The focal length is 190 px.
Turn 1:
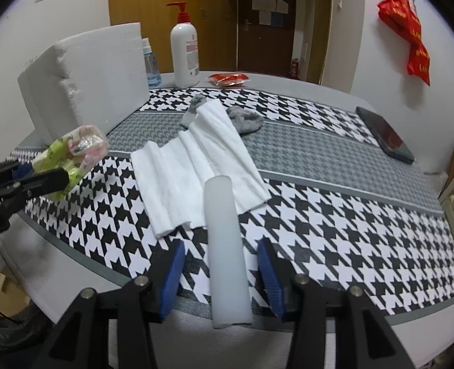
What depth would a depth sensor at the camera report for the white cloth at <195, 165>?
7.0 inches.

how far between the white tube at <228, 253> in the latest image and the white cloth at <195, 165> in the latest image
3.7 inches.

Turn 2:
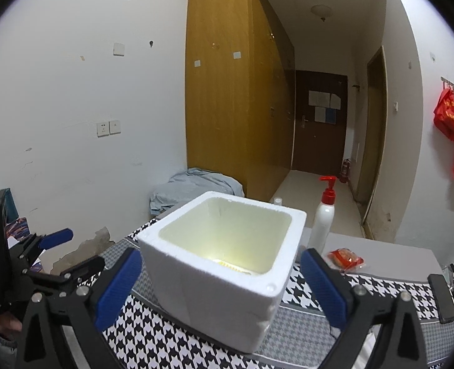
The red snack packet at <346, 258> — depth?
13.8 inches.

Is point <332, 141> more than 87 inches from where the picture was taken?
Yes.

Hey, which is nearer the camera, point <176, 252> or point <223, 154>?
Point <176, 252>.

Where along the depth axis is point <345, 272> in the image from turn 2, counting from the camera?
13.2 inches.

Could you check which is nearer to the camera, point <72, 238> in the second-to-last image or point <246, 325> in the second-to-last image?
Point <246, 325> in the second-to-last image.

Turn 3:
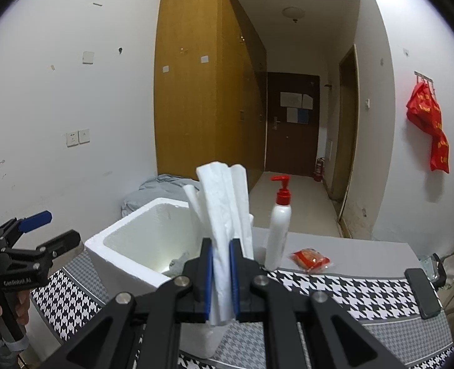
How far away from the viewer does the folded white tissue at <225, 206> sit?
5.1 inches.

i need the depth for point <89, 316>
8.5 inches.

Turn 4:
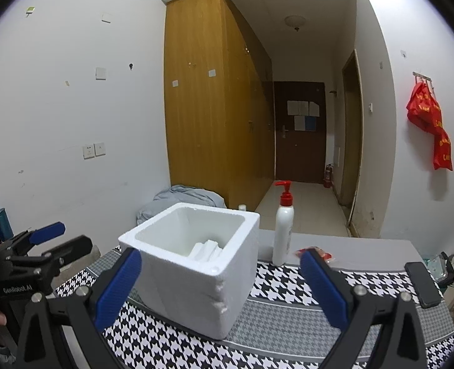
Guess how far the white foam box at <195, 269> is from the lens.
7.8 inches.

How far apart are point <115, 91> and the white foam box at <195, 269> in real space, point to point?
54.4 inches.

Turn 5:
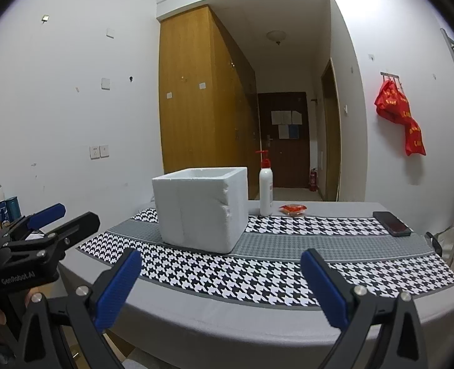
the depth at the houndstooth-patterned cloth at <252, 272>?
12.6 inches.

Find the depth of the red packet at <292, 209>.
22.3 inches.

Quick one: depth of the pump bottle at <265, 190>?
22.3 inches.

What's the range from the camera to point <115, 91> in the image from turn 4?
42.4 inches.

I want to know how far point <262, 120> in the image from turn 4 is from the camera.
104.2 inches.

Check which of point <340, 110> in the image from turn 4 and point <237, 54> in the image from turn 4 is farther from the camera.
Point <340, 110> in the image from turn 4.

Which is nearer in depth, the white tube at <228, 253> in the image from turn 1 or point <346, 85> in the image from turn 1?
The white tube at <228, 253> in the image from turn 1.

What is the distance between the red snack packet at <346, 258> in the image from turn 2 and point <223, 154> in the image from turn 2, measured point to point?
51.0 inches.

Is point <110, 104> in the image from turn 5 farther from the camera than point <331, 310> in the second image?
Yes.

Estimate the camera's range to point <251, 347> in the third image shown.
8.1 inches.

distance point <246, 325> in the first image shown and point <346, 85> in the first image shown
58.0 inches.

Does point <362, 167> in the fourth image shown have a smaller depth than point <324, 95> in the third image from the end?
Yes.

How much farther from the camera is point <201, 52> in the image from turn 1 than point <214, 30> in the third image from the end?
19.7 inches.

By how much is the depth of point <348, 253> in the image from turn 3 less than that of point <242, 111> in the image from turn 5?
84.7 inches.

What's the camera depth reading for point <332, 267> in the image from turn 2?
14.0 inches.

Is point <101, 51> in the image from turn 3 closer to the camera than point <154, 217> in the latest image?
No.

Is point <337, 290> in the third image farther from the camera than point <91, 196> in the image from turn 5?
No.

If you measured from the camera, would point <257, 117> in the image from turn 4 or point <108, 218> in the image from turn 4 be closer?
Point <108, 218> in the image from turn 4.

